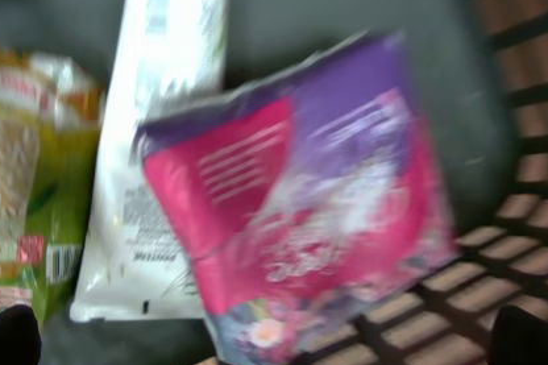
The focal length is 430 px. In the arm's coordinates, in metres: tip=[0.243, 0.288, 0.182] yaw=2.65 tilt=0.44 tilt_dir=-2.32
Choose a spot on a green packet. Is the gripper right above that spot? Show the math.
Green packet: at (19, 218)
Spot straight below the gripper: (228, 250)
Offset right in the image ≈ -0.098 m
Offset up in the image ≈ 0.011 m
Image right, in the arm's axes = (cos(yaw), sin(yaw)) = (cos(2.65), sin(2.65)) = (-0.882, 0.472)
Image up, in the arm's axes = (-sin(yaw), cos(yaw)) = (-0.472, -0.882)
Move = offset right * image right + offset up * image up = -0.098 * (-0.882, 0.472) + 0.011 * (-0.472, -0.882) = (0.081, -0.056) m
Goal = tip + move = (0.243, 0.288) + (0.081, -0.056) = (0.324, 0.232) m
Length of the move = sqrt(0.081^2 + (-0.056)^2) = 0.098 m
Lined up (within 0.02 m)? 0.098 >= 0.02, so no
